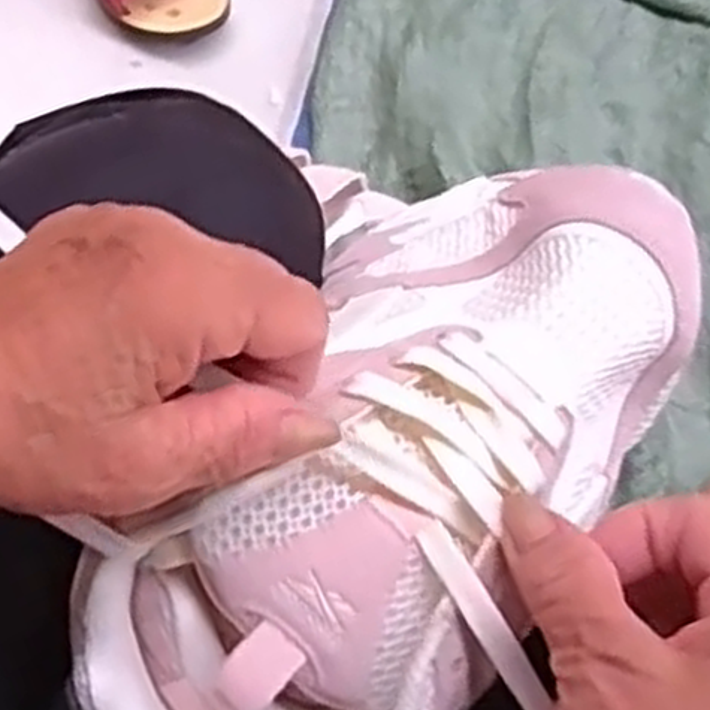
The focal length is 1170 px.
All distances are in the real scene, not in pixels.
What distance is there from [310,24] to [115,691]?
2.168 feet

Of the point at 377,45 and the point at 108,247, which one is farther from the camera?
the point at 377,45

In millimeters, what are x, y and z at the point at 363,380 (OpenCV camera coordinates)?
(2, 7, 325)

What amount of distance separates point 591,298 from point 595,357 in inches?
0.69

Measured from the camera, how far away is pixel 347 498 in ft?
1.056

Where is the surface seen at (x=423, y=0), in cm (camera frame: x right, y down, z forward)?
(5.2, -26.6, 86.3)

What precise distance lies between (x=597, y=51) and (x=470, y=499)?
2.075 feet

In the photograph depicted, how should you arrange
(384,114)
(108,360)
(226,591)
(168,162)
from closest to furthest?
(108,360)
(226,591)
(168,162)
(384,114)

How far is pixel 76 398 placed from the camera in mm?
254

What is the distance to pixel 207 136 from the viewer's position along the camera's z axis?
1.209ft

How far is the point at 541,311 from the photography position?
34.2cm

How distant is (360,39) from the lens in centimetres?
84.4

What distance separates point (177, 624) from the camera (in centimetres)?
32.6

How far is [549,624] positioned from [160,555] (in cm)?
10.8

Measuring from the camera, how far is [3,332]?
0.256 metres

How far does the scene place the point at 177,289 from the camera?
0.265 metres

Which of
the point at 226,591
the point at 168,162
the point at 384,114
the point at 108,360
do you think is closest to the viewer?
the point at 108,360

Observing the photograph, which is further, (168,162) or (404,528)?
(168,162)

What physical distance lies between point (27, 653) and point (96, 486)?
18.1 cm

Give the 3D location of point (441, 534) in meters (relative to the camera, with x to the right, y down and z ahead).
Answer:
(0.023, 0.047, 0.320)

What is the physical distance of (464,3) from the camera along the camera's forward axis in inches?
34.45

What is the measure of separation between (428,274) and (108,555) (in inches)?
5.20

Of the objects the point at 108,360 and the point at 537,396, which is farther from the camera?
the point at 537,396
